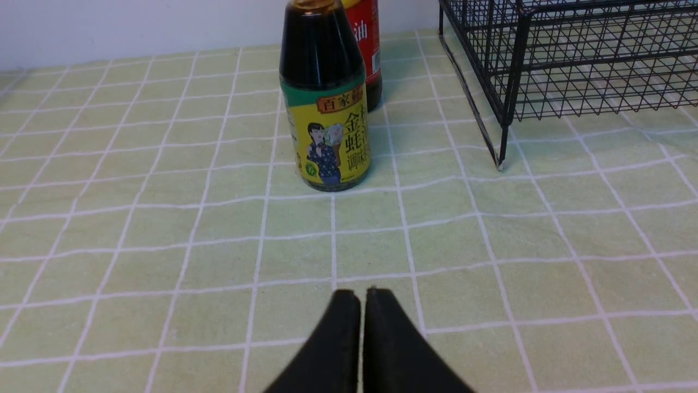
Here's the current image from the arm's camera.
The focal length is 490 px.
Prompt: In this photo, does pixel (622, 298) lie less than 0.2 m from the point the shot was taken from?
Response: no

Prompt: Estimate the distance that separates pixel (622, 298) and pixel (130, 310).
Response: They're about 28 cm apart.

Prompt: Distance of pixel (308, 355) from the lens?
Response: It's about 8 cm away.

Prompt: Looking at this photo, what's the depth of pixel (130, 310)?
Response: It's about 29 cm away.

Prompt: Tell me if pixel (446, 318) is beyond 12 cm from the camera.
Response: yes

